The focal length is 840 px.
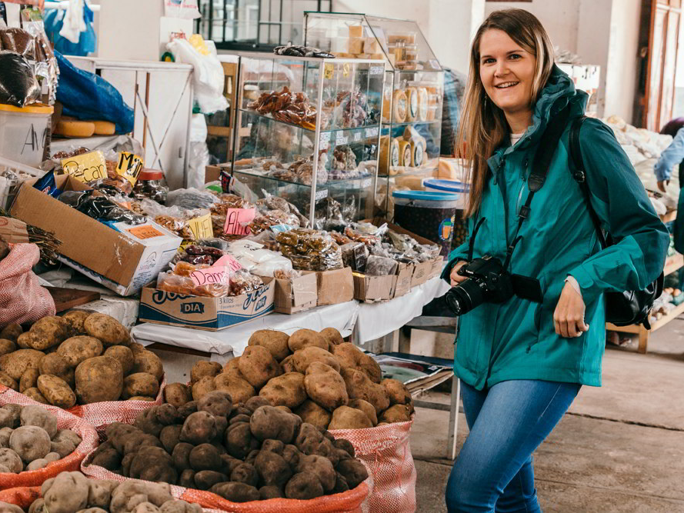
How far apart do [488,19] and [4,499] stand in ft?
5.49

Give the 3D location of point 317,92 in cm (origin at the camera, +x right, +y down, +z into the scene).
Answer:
(-13, -83, 429)

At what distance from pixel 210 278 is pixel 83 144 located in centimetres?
187

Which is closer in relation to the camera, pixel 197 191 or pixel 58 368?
pixel 58 368

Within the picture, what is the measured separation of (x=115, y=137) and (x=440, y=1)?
4.99 metres

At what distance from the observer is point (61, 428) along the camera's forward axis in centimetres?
211

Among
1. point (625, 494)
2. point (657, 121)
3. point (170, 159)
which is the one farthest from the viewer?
point (657, 121)

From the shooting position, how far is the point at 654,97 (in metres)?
12.4

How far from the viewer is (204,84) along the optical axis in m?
5.82

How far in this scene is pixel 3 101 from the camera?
11.6ft

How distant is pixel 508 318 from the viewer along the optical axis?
225cm

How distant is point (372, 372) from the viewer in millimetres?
2560

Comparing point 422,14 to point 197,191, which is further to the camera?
point 422,14

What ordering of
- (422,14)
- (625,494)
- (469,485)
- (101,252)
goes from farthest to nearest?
1. (422,14)
2. (625,494)
3. (101,252)
4. (469,485)

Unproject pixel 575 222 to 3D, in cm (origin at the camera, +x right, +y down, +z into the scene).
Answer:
(60, -9, 218)

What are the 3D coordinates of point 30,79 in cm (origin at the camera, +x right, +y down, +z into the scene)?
(-133, -75, 357)

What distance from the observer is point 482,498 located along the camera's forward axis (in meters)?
2.17

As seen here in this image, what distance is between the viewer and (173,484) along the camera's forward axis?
71.1 inches

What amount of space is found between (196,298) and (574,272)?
1375 mm

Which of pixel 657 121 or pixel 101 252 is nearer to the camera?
pixel 101 252

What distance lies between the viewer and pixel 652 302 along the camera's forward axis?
229 centimetres

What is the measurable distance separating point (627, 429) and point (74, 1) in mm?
5652

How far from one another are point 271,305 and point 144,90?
2.37 meters
